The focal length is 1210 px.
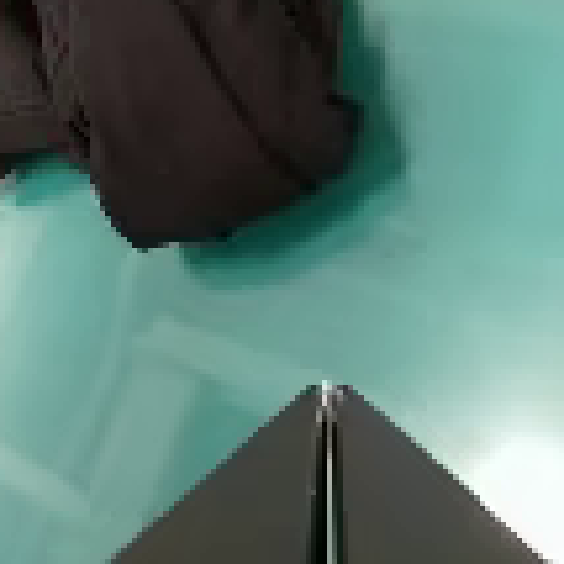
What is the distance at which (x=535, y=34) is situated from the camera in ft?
1.638

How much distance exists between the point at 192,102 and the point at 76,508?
0.633ft

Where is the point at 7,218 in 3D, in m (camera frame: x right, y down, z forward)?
(-0.139, -0.032, 0.609)

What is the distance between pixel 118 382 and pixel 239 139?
140 mm

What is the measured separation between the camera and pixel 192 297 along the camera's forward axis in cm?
54.1

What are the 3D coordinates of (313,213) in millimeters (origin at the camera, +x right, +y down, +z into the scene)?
(14, -30, 525)

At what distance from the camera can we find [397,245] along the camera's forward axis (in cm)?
50.0

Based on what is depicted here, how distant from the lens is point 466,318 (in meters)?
0.477

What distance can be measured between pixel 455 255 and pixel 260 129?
0.094 meters

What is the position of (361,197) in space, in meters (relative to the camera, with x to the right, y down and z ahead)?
(0.034, -0.036, 0.516)

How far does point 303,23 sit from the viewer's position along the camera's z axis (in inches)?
19.69

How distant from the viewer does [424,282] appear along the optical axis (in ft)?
1.608

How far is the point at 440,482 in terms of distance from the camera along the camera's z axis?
0.451ft

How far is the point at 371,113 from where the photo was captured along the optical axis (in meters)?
0.525

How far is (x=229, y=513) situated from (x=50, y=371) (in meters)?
0.454

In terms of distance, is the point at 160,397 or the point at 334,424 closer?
the point at 334,424

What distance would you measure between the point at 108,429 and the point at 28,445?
0.144ft

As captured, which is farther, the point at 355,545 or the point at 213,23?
the point at 213,23

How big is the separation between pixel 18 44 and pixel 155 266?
0.121 m

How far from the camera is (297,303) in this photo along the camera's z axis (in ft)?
1.691
